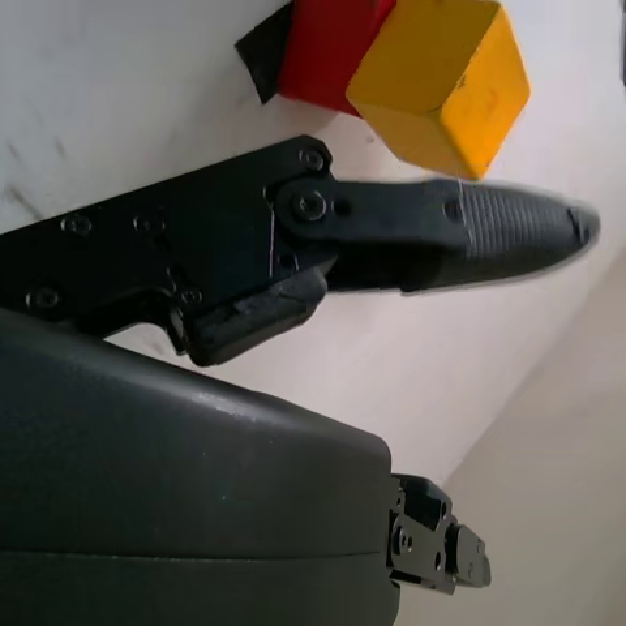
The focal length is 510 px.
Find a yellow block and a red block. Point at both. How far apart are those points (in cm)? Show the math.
Yellow block: pixel (440, 85), depth ≈ 16.8 cm
Red block: pixel (333, 33), depth ≈ 20.1 cm
Offset across the image ≈ 5.1 cm
Depth offset = 20.1 - 16.8 = 3.3 cm
Total distance = sqrt(offset across the image^2 + depth offset^2) = sqrt(5.1^2 + 3.3^2) = 6.1 cm
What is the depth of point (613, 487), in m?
0.510
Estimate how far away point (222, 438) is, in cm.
6.6
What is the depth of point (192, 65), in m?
0.199
